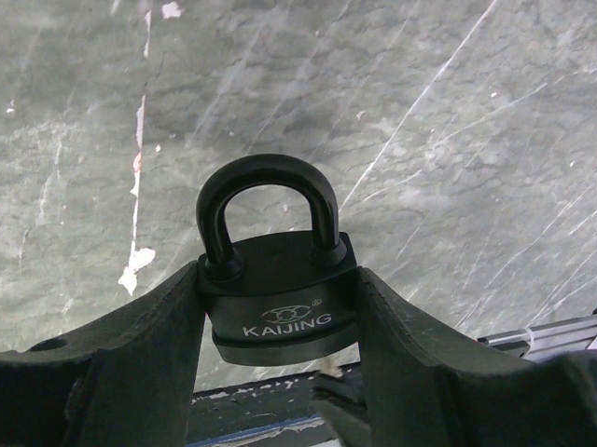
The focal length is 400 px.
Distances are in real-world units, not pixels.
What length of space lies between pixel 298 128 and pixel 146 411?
163 millimetres

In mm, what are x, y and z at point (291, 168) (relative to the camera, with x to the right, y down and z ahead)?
(-2, -15, 112)

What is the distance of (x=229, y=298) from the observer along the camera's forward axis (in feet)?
0.420

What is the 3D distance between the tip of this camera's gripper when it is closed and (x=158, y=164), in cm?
9.2

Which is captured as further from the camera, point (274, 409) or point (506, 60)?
point (274, 409)

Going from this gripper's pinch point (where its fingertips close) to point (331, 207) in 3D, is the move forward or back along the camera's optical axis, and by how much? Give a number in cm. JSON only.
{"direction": "back", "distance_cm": 2.7}

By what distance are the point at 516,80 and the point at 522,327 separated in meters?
0.337

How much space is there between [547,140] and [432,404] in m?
0.310

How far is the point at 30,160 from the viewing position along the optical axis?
0.569 feet

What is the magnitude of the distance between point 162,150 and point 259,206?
6.4 cm

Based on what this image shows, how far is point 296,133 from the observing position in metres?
0.218

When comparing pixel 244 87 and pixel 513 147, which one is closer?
pixel 244 87

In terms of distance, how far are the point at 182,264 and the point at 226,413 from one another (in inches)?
6.59

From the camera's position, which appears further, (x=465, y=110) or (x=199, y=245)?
(x=465, y=110)

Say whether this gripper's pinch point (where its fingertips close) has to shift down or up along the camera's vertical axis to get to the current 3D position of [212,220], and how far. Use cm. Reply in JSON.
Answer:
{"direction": "up", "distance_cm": 1.9}

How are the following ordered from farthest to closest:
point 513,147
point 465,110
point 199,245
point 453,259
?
1. point 453,259
2. point 513,147
3. point 465,110
4. point 199,245

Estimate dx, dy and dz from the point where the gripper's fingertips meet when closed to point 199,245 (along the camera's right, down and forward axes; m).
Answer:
(-0.052, -0.006, 0.083)

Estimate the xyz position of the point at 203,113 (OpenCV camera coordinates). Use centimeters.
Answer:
(-4.5, -5.3, 19.2)

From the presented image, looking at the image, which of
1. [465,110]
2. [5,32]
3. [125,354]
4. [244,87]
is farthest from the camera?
[465,110]

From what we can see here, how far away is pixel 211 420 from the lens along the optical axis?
32.9cm

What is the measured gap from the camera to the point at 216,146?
0.204 metres

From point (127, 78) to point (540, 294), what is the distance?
469 millimetres

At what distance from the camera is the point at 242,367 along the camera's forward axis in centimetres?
30.9

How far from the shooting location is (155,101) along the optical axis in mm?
181

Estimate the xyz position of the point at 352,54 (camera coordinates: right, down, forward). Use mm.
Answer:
(27, -87, 206)

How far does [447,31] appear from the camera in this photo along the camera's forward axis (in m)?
0.220

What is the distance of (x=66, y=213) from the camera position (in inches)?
7.57
